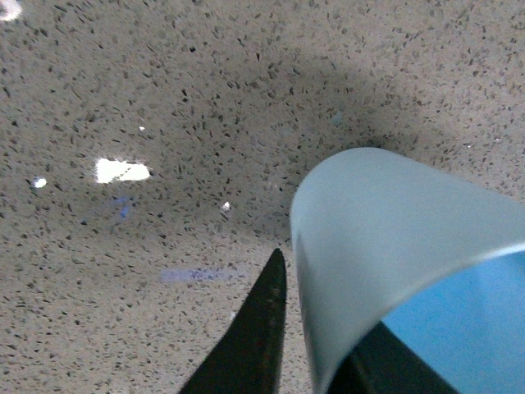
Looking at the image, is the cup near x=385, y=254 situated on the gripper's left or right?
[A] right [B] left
A
